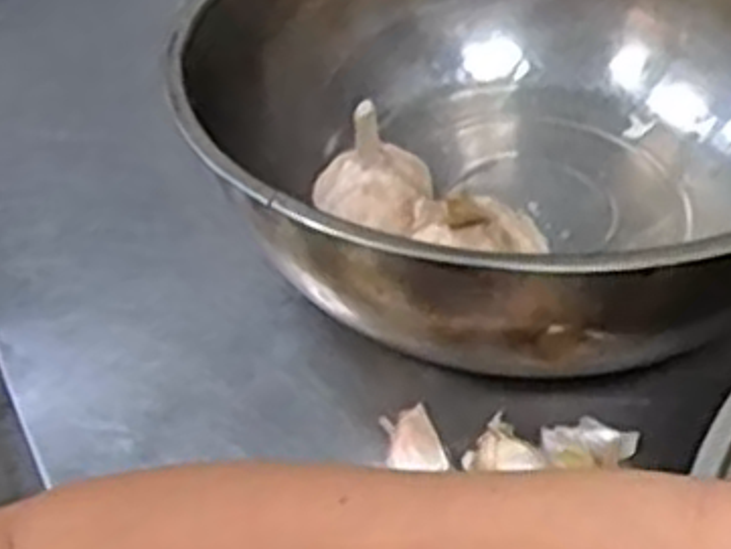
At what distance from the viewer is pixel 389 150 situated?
0.513 meters

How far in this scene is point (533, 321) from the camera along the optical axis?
16.60 inches

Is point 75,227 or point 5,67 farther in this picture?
point 5,67

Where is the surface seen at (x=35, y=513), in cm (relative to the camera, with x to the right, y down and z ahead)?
(-9.6, 6.9, 34.0)

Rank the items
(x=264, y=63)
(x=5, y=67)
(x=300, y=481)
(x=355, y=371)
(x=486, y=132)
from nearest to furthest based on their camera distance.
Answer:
(x=300, y=481) < (x=355, y=371) < (x=264, y=63) < (x=486, y=132) < (x=5, y=67)

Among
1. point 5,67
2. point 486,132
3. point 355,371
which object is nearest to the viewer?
point 355,371

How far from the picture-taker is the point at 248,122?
529 mm

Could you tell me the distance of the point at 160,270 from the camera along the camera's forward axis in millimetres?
536

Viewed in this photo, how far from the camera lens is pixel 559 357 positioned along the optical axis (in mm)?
441

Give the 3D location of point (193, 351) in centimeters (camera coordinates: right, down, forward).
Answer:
(-7.3, 3.2, 49.3)

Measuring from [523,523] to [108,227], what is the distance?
1.180ft

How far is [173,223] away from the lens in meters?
0.558

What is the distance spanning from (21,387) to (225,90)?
0.157 meters

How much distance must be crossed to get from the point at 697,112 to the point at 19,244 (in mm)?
325

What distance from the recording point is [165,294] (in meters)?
0.525

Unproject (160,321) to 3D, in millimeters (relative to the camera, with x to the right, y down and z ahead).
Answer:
(-90, 20, 513)

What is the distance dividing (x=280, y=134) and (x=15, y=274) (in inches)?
5.52

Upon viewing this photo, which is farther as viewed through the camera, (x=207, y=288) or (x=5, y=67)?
(x=5, y=67)

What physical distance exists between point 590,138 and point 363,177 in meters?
0.131

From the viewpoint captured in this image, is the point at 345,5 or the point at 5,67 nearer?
the point at 345,5

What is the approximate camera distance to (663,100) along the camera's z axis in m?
0.521

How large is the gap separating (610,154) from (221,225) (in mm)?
191

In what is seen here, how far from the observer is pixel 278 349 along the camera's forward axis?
487mm
